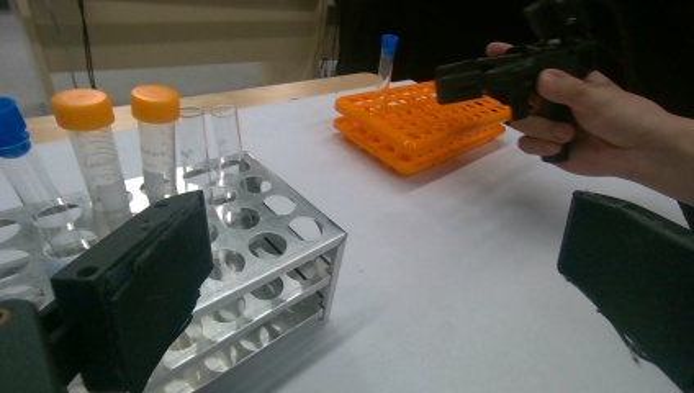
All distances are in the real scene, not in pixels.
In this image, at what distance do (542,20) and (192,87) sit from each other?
1667mm

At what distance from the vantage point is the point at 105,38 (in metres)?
1.29

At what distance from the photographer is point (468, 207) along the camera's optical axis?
36.8 cm

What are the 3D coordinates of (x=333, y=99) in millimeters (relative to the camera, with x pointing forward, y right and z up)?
(541, -21, 148)

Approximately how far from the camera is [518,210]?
379 millimetres

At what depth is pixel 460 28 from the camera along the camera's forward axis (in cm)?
119.3

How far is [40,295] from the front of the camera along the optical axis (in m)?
0.13

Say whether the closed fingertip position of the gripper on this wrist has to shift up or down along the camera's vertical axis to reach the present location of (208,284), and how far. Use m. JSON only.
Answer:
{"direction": "down", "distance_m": 0.035}

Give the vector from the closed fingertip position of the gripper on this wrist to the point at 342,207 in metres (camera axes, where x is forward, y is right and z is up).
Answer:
(0.220, -0.013, -0.008)

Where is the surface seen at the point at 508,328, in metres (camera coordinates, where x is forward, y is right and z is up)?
(0.250, 0.114, -0.093)

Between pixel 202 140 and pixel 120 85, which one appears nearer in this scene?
pixel 202 140

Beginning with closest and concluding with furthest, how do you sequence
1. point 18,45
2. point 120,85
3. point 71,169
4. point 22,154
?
point 22,154 → point 71,169 → point 120,85 → point 18,45

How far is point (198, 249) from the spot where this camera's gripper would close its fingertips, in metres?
0.05

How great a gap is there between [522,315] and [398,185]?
0.17m

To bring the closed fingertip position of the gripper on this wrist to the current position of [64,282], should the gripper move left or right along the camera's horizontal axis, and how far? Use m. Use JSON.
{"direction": "left", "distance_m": 0.053}

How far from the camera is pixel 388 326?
0.772 feet

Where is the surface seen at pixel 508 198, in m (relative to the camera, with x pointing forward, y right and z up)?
(0.396, 0.180, -0.003)

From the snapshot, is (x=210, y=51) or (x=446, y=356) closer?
(x=446, y=356)

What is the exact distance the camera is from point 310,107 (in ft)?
1.64

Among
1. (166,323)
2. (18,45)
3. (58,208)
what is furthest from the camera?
(18,45)

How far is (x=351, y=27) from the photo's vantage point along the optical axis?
4.786ft

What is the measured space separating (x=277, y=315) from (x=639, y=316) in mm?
168

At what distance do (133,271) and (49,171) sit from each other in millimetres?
322

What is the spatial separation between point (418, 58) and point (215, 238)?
53.87 inches

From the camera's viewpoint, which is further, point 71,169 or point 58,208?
point 71,169

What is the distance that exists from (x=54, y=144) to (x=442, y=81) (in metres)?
0.36

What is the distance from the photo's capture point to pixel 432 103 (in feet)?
1.50
